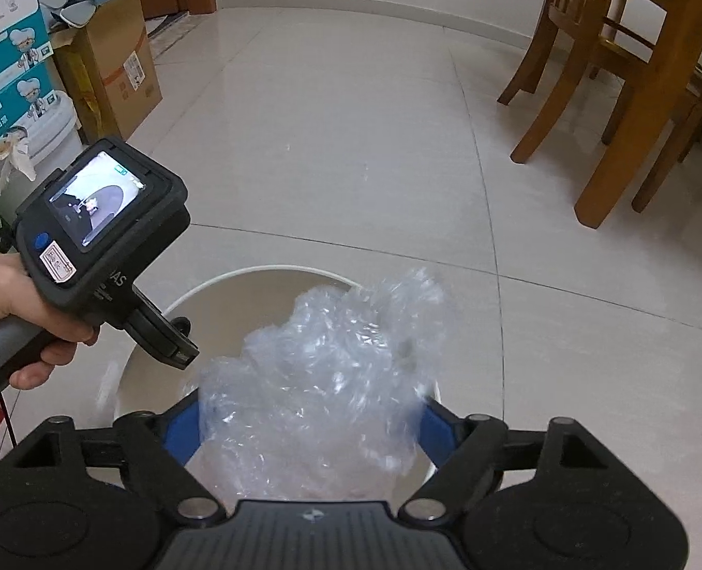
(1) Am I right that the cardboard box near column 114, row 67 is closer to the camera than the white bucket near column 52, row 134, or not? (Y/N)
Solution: N
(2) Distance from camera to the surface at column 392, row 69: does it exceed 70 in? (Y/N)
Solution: N
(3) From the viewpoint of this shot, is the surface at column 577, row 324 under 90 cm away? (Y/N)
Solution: Y
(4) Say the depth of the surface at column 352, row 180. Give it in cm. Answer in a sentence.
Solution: The surface at column 352, row 180 lies at roughly 78.1 cm from the camera.
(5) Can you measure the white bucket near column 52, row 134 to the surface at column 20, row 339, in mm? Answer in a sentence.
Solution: distance from the white bucket near column 52, row 134 to the surface at column 20, row 339 is roughly 572 mm
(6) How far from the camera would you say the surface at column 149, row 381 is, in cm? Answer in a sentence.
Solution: From the viewpoint of this photo, the surface at column 149, row 381 is 29.3 cm away.
